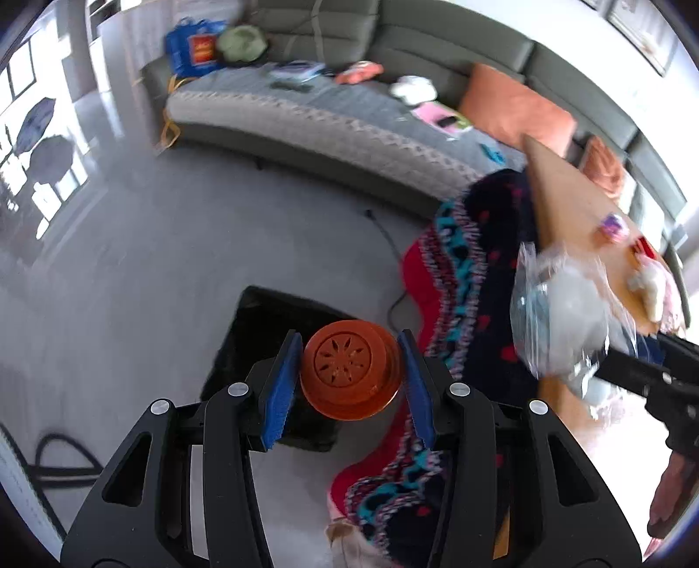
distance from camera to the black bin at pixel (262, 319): 27.9 inches
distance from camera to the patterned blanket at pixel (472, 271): 22.7 inches
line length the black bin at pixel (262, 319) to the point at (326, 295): 10.7 inches
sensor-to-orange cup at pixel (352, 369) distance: 4.0 inches
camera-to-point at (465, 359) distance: 17.2 inches
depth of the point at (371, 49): 37.5 inches
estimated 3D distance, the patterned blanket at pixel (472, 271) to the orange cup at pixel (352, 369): 21.8 inches
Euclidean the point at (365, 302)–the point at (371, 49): 47.0 inches
